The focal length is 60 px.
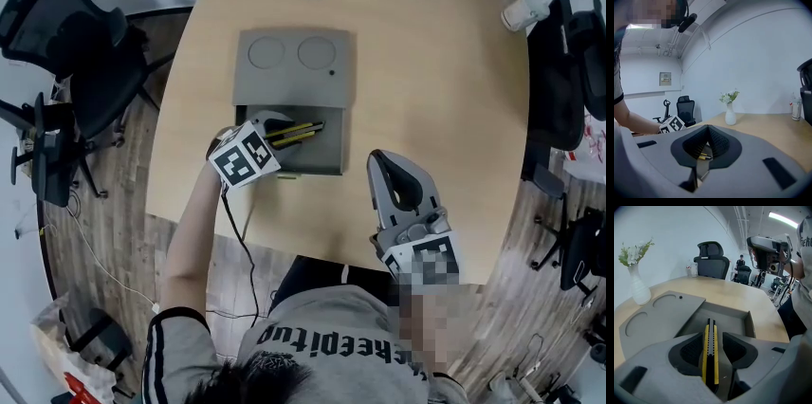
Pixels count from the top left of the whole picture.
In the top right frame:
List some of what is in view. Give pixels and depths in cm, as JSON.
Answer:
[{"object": "white vase", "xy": [730, 114], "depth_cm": 49.6}]

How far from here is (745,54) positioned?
61.1 centimetres

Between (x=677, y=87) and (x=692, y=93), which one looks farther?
(x=677, y=87)

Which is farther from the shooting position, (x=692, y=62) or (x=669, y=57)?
(x=669, y=57)

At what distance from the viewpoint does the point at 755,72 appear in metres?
0.588

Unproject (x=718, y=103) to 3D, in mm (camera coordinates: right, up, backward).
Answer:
(104, -82, -1073)

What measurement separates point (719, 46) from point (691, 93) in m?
1.477

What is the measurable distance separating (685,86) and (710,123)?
191.6cm

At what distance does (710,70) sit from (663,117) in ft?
7.716

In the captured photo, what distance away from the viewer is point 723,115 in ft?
2.698

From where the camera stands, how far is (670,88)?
1.945 metres

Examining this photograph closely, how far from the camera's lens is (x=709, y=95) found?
1.210m

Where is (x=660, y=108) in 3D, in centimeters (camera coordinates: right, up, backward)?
(-197.1, -38.8, -169.2)

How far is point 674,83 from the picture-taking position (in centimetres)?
206.1

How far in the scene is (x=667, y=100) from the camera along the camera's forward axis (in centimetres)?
187.3

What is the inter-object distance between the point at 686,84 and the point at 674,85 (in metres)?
0.622

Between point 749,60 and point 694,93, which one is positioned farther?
point 694,93

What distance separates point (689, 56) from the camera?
164.1 centimetres
